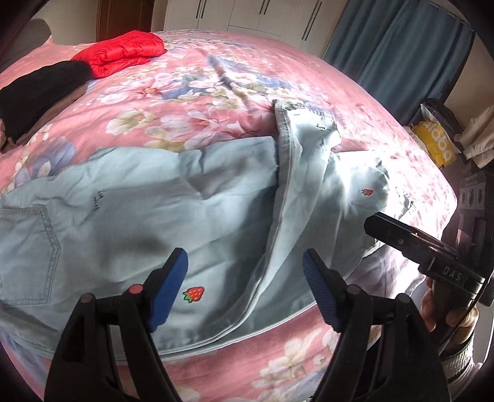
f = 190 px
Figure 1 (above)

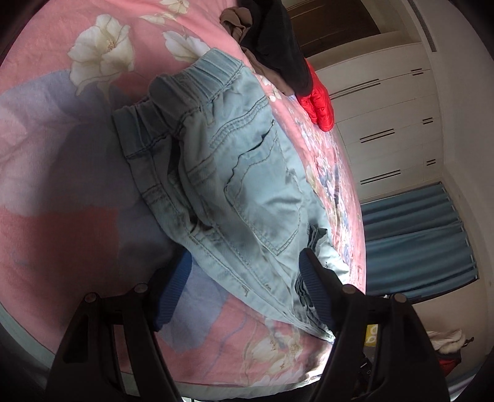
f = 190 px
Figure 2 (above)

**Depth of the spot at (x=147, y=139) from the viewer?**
roughly 0.091 m

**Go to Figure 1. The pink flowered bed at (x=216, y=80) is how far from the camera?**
roughly 0.345 m

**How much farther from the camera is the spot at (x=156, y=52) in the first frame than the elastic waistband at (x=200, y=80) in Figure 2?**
0.250 m

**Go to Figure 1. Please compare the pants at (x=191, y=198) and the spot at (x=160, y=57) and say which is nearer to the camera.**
the pants at (x=191, y=198)

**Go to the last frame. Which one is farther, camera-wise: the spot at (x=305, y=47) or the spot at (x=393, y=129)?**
the spot at (x=305, y=47)

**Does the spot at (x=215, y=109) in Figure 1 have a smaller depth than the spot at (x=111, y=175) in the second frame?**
nope

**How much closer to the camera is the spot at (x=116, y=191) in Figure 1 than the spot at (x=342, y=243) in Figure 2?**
0.370 m

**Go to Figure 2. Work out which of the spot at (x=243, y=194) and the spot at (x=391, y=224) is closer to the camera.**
the spot at (x=243, y=194)

